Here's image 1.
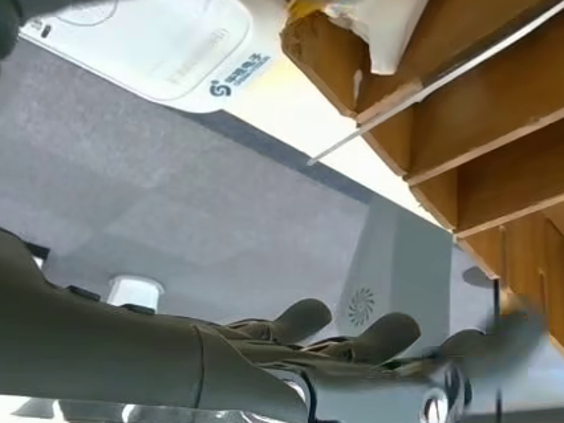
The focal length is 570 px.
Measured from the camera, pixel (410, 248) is one hundred twenty centimetres away.
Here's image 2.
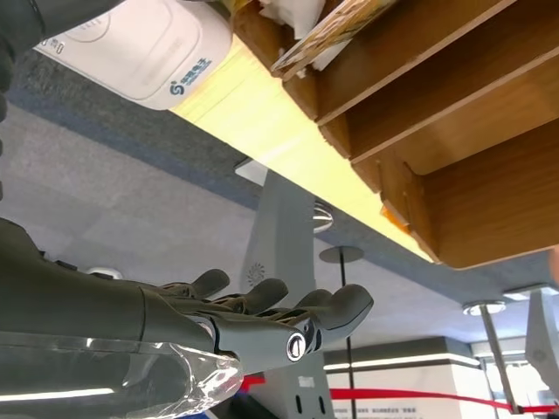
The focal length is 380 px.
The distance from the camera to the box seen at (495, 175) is twenty centimetres.
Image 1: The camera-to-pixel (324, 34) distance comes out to sixteen centimetres.
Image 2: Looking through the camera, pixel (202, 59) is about twenty-one centimetres away.
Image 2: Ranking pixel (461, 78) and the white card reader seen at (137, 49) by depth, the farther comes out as the white card reader seen at (137, 49).
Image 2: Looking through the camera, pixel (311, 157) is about thirty-three centimetres away.
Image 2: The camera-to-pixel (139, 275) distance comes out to two hundred thirty-five centimetres.
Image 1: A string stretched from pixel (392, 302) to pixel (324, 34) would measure one hundred two centimetres.
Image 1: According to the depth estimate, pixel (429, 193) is seventeen centimetres from the camera.
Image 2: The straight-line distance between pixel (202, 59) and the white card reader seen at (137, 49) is three centimetres.
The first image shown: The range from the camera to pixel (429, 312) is one hundred eighteen centimetres.
